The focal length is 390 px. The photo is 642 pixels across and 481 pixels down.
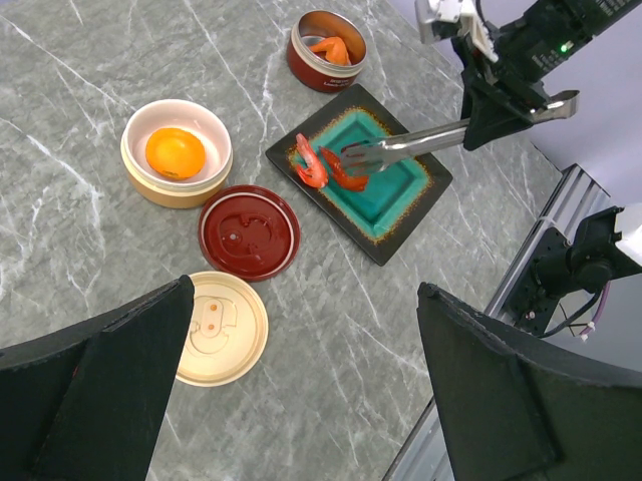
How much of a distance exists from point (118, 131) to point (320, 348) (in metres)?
0.347

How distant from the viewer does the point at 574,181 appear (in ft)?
2.408

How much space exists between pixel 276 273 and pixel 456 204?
12.50 inches

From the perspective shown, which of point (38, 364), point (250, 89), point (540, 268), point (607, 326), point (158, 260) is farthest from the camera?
point (607, 326)

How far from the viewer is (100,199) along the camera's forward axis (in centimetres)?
42.5

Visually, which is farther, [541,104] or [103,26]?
[103,26]

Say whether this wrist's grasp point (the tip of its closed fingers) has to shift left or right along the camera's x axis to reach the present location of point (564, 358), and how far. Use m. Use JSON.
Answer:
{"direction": "right", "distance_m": 0.056}

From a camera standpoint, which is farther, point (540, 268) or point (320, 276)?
point (540, 268)

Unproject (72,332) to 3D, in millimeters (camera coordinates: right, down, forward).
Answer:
(-59, 21, 93)

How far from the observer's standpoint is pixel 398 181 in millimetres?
567

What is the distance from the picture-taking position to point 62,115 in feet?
1.453

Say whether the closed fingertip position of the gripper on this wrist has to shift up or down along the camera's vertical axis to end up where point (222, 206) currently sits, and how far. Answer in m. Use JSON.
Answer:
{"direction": "up", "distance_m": 0.060}

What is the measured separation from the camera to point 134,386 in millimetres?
104

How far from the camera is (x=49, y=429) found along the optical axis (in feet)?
0.236

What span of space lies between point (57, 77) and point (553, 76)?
0.759 m

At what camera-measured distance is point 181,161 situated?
42.8 cm

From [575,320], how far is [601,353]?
0.231 feet

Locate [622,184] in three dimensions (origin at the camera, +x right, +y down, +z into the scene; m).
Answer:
(0.571, -0.110, 0.732)

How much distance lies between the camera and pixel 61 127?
1.436 ft

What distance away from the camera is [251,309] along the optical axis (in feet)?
1.403

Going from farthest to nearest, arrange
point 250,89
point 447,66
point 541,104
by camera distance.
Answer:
point 447,66 → point 250,89 → point 541,104

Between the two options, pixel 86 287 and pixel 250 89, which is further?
pixel 250 89

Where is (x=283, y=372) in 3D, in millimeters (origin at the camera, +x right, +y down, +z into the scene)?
(-39, 141, 426)

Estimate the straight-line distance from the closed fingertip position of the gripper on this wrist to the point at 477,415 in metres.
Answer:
0.075

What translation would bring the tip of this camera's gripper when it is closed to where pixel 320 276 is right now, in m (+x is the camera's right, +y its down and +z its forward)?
(0.007, 0.023, 0.333)

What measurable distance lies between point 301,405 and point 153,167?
29.9cm

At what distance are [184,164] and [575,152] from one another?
0.719 meters
